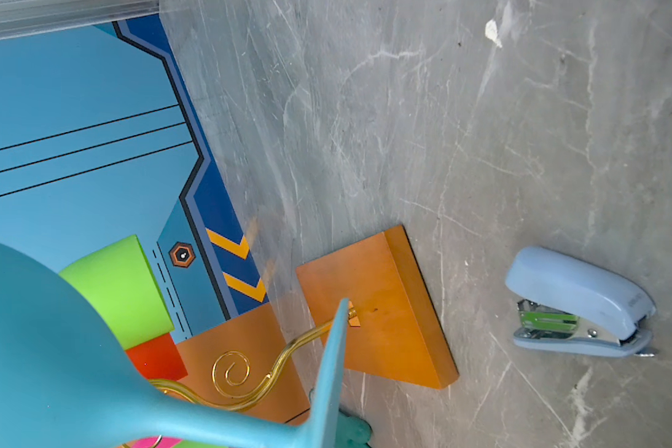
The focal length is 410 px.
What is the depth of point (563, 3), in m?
0.172
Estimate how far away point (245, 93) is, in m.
0.518
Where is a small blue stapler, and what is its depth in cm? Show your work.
Location: (605, 306)
Endpoints: (576, 352), (585, 262)
Apparent size = √((585 − 576)² + (352 − 262)²) = 90 px
True size ≈ 3.9 cm
Depth = focal length × true size / apparent size = 410 × 3.9 / 90 = 17.8 cm
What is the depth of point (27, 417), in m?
0.104
